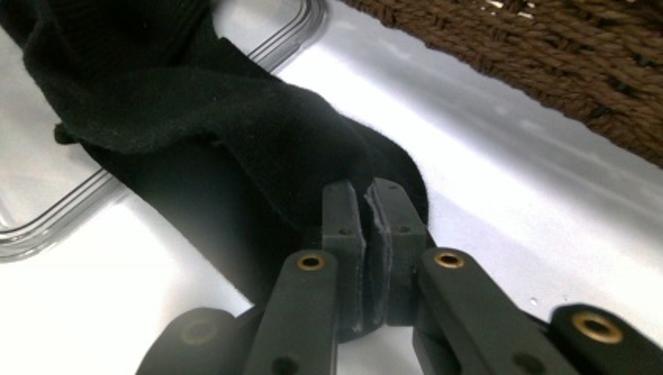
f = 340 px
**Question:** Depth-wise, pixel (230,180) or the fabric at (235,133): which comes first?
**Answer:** The fabric at (235,133).

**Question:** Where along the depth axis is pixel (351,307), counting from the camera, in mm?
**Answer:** 73 mm.

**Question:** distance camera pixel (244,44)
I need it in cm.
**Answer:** 18.2 cm.

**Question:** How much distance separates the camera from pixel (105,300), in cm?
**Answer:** 12.4 cm.

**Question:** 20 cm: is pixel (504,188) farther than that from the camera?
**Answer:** No.

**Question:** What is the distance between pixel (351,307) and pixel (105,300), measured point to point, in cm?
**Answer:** 10.3 cm.

